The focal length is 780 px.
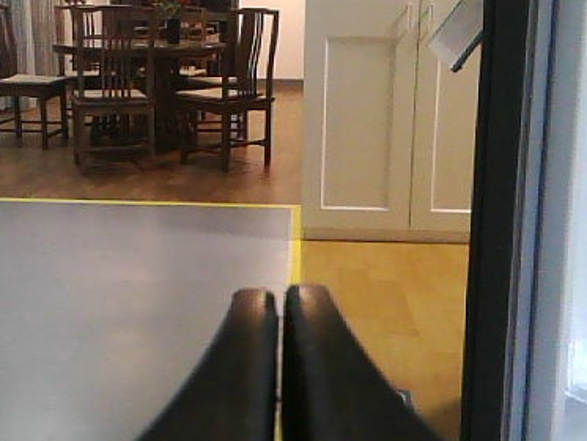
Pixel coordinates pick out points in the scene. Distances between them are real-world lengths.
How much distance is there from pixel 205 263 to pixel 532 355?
100.89 inches

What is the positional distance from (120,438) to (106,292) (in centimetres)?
103.2

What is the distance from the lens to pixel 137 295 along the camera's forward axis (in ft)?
9.495

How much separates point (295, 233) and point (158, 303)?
3.257ft

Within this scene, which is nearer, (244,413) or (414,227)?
(244,413)

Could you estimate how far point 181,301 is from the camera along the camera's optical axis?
284.7 centimetres

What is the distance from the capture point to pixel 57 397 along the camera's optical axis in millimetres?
2160

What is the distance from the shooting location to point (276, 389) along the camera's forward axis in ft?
0.347

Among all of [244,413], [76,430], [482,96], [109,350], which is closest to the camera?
[244,413]

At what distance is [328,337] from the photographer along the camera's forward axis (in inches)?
4.00

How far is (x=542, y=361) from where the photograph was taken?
0.746m

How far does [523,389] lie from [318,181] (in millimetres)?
2836

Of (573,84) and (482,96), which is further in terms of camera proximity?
(482,96)

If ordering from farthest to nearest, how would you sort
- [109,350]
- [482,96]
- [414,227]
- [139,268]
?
[414,227]
[139,268]
[109,350]
[482,96]

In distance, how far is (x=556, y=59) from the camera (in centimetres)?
68.7

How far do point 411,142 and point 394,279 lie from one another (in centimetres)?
68.1

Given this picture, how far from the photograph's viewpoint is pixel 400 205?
357.3 cm

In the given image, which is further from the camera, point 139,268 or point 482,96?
point 139,268

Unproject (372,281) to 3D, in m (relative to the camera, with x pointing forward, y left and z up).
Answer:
(3.140, -0.313, -0.239)

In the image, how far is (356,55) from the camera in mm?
3395

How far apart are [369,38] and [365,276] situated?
3.409 ft

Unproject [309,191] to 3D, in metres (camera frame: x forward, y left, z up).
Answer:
(3.556, -0.072, 0.134)

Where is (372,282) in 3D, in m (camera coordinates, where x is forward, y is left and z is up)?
(3.120, -0.311, -0.244)
